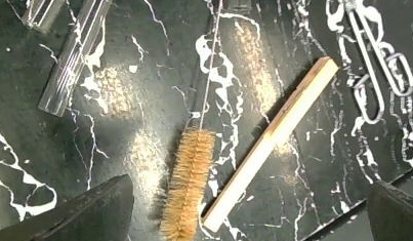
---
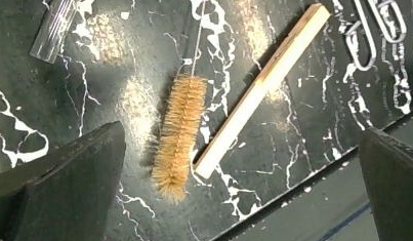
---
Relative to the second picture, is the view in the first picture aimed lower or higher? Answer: higher
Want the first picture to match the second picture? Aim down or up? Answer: down
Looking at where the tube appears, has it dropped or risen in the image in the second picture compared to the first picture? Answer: risen
